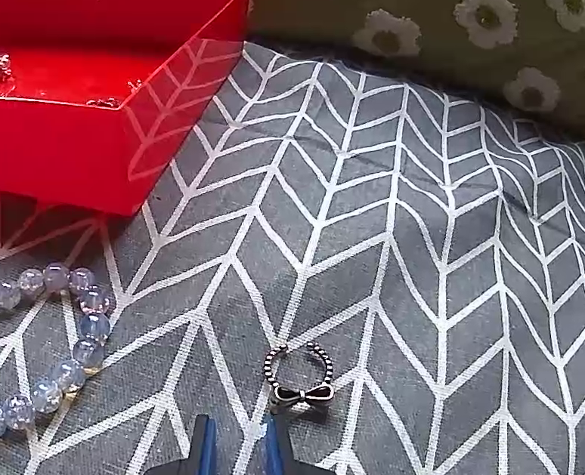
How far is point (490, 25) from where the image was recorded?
11.06 inches

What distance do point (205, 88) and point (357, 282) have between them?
5.19 inches

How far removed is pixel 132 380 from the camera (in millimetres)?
130

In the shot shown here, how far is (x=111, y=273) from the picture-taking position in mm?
157

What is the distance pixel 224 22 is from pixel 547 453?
0.802ft

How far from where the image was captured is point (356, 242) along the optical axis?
0.180 m

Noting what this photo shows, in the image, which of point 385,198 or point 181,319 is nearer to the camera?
point 181,319

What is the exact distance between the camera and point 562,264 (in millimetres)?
209

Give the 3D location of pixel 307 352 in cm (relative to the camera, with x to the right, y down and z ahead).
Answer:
(0.5, 3.7, 14.9)

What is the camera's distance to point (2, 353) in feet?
0.417

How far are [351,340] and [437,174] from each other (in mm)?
122

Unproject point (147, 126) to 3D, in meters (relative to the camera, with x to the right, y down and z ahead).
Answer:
(-0.053, -0.043, 0.166)

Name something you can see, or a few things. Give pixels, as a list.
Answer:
- pale blue bead bracelet (15,357)
- bow ring (302,376)

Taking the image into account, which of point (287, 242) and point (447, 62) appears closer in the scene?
point (287, 242)

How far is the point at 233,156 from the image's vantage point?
216mm

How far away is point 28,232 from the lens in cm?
16.4

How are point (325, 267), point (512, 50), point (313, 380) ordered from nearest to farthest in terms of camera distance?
point (313, 380) < point (325, 267) < point (512, 50)

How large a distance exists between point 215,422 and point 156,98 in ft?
0.388
